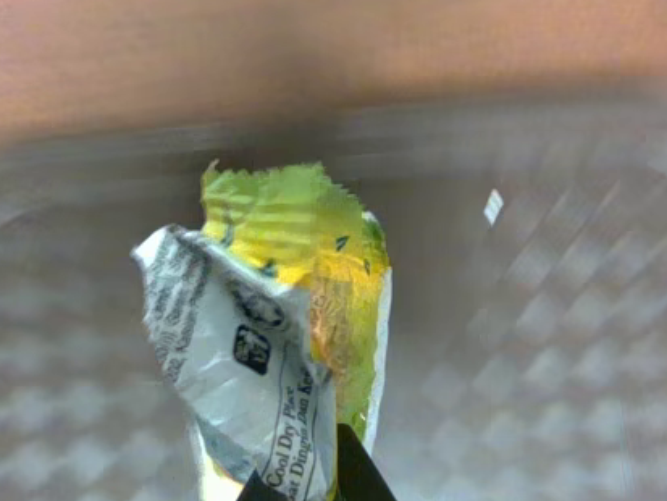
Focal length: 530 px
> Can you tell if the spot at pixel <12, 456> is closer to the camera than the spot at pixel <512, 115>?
yes
